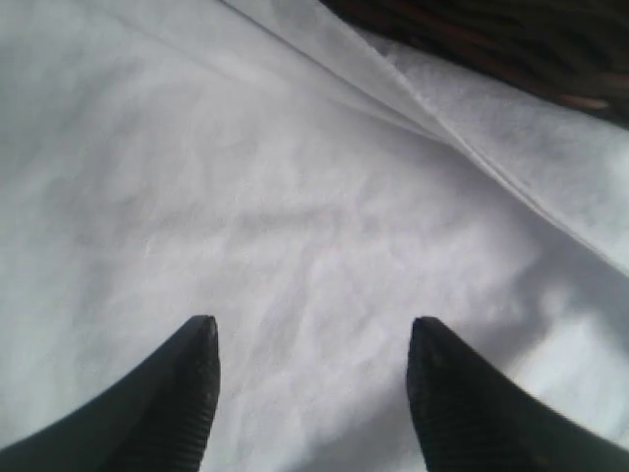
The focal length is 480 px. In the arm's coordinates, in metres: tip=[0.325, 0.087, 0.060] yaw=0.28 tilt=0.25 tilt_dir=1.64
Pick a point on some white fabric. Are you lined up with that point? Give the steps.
White fabric: pixel (195, 167)
Spot straight below the gripper: (299, 277)
Gap right in the picture ≈ -0.040 m
Gap up in the picture ≈ 0.042 m
Picture right, in the arm's axes = (cos(yaw), sin(yaw)) = (cos(0.28), sin(0.28)) = (0.961, 0.276)
Picture up, in the arm's axes = (-sin(yaw), cos(yaw)) = (-0.276, 0.961)
Move = gap right * picture right + gap up * picture up = -0.040 * (0.961, 0.276) + 0.042 * (-0.276, 0.961) = (-0.050, 0.029) m
New position = tip + move = (0.325, 0.087) + (-0.050, 0.029) = (0.275, 0.116) m
Distance to move = sqrt((-0.050)^2 + 0.029^2) = 0.058 m
Lined up (within 0.02 m)? 0.058 >= 0.02, so no
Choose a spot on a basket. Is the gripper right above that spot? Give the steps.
Basket: pixel (560, 49)
Spot straight below the gripper: (299, 277)
Gap right in the picture ≈ 0.070 m
Gap up in the picture ≈ 0.078 m
Picture right, in the arm's axes = (cos(yaw), sin(yaw)) = (cos(0.28), sin(0.28)) = (0.961, 0.276)
Picture up, in the arm's axes = (-sin(yaw), cos(yaw)) = (-0.276, 0.961)
Move = gap right * picture right + gap up * picture up = 0.070 * (0.961, 0.276) + 0.078 * (-0.276, 0.961) = (0.046, 0.094) m
New position = tip + move = (0.325, 0.087) + (0.046, 0.094) = (0.371, 0.181) m
Distance to move = sqrt(0.046^2 + 0.094^2) = 0.105 m
Lined up (within 0.02 m)? 0.105 >= 0.02, so no
